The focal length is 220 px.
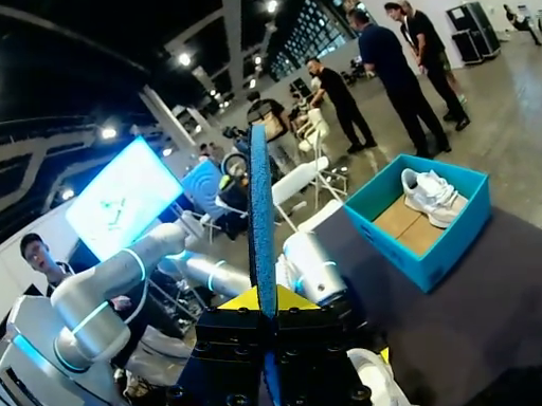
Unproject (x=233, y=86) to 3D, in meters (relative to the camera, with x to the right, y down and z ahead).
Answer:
(-1.121, -3.499, 5.956)

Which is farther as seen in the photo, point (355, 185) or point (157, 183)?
point (355, 185)

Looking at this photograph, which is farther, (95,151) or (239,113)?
(239,113)

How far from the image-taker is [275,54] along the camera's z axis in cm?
576.9

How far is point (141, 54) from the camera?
3.73 m

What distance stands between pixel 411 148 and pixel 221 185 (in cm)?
248.1

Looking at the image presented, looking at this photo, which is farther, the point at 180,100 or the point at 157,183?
the point at 180,100

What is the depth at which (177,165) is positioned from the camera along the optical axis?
18.318 ft

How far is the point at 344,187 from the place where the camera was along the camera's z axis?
8.680 feet

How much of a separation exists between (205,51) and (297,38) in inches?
109.55

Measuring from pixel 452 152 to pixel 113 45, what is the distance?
5.95m

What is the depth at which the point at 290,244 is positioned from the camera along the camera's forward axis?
1.782 ft

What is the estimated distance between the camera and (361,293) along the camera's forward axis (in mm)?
552

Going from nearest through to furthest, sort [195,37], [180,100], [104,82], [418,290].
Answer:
[418,290] → [104,82] → [195,37] → [180,100]

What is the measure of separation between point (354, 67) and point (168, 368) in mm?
7458

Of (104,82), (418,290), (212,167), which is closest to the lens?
(418,290)

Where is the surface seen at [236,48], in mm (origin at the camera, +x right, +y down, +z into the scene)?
(-1005, -4550, 5340)

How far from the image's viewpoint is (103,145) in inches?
181.85

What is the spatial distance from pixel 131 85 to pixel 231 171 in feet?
13.66

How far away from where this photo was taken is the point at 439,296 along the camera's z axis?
37.6 centimetres

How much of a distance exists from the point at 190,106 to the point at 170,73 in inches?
46.55

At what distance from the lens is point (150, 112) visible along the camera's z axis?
5216 millimetres

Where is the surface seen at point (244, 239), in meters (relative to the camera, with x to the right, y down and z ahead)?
(-0.409, 0.554, 3.341)
